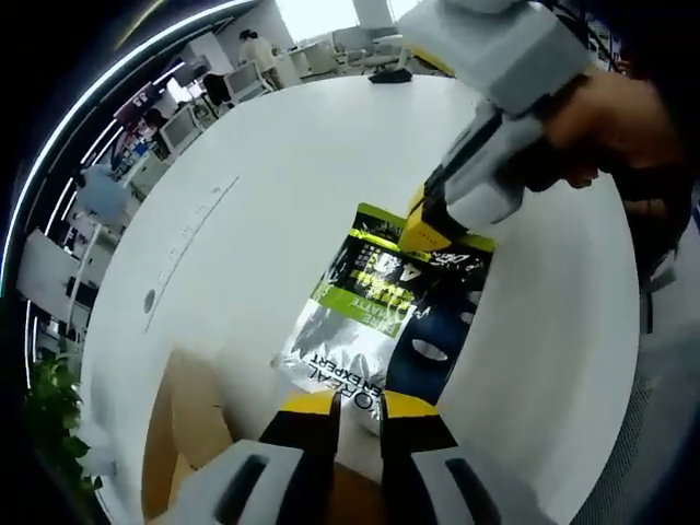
Compare the depth of the white table at (284, 164) and the soft foil sachet at (376, 302). Which is farther?
A) the soft foil sachet
B) the white table
B) the white table
Where along the depth axis is the point at (531, 377), counting from the camera?
A) 12.2cm
B) 8.3cm
A) 12.2cm
please estimate depth for the point at (219, 113)
A) 102.4cm
B) 188.6cm
C) 347.4cm
B) 188.6cm
Does the point at (397, 349) lie beyond 30cm of the camera?
A) No
B) Yes
A) No
Which of the point at (333, 91) or the point at (167, 295) is the shorter distance from the camera?
A) the point at (167, 295)
B) the point at (333, 91)
A) the point at (167, 295)
Of the point at (248, 356) and the point at (475, 348), which has the smaller depth?
A) the point at (248, 356)
B) the point at (475, 348)
B) the point at (475, 348)
How far is the point at (397, 349) from the point at (531, 377)?
A) 6.5cm
B) 10.4cm
B) 10.4cm
what's the real distance the soft foil sachet at (376, 302) to the white table at (284, 164)
A) 104.8cm
B) 11.7cm
C) 50.5cm
D) 24.4cm
D) 24.4cm
